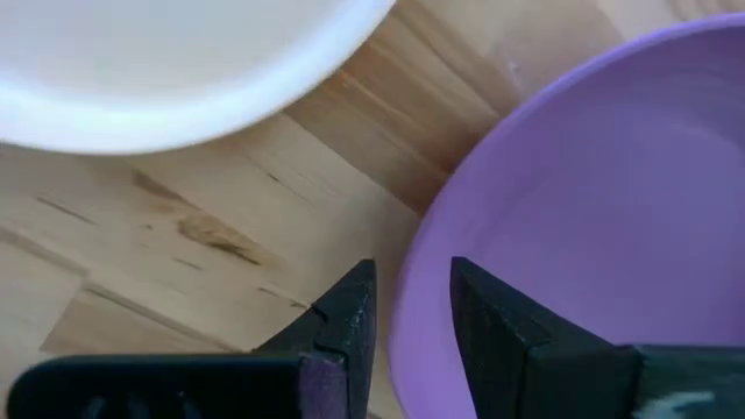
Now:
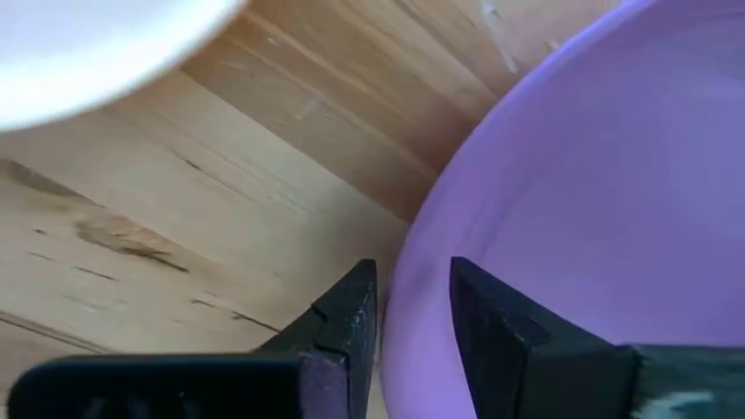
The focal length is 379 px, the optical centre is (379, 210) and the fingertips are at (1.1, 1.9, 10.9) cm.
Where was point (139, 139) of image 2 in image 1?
[238, 158]
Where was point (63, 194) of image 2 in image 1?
[171, 198]
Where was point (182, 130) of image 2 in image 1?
[270, 152]
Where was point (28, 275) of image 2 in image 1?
[134, 262]
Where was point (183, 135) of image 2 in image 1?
[270, 155]
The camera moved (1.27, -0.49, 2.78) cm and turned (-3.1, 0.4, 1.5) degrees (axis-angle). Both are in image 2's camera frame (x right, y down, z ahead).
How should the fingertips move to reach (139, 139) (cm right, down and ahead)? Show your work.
Same point in image 1: (238, 158)
Lens distortion: small
Corrected for the turn = (238, 158) rotated by (3.1, -0.4, -1.5) degrees = (232, 141)
Shift in x = 232 - 139 = 93 px
Pixels from centre = 232 - 379 = -147 px
Depth = (focal length · move right - pixels from centre · move ahead) / shift = (379 · 1.27 - (-147) · 2.78) / 93 = (481.33 - (-408.66)) / 93 = 889.99 / 93 = 9.6 cm
Right of the camera = (x - centre x) · depth / focal length = (139 - 379) · 9.6 / 379 = -6.1 cm
Down from the camera = (y - centre y) · depth / focal length = (139 - 210) · 9.6 / 379 = -1.8 cm
Offset = (right, down, depth) - fingertips = (-6.1, -1.8, 9.6) - (1.1, 1.9, 10.9) = (-7.2, -3.7, -1.3) cm
Would the fingertips close on that exact spot? no
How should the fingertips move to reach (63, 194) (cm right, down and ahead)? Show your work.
Same point in image 1: (171, 198)
Lens distortion: small
Corrected for the turn = (171, 198) rotated by (3.1, -0.4, -1.5) degrees = (166, 183)
Shift in x = 166 - 63 = 103 px
Pixels from centre = 166 - 379 = -213 px
Depth = (focal length · move right - pixels from centre · move ahead) / shift = (379 · 1.27 - (-213) · 2.78) / 103 = (481.33 - (-592.14)) / 103 = 1073.47 / 103 = 10.4 cm
Right of the camera = (x - centre x) · depth / focal length = (63 - 379) · 10.4 / 379 = -8.7 cm
Down from the camera = (y - centre y) · depth / focal length = (194 - 210) · 10.4 / 379 = -0.4 cm
Offset = (right, down, depth) - fingertips = (-8.7, -0.4, 10.4) - (1.1, 1.9, 10.9) = (-9.8, -2.3, -0.5) cm
Would the fingertips close on that exact spot? no
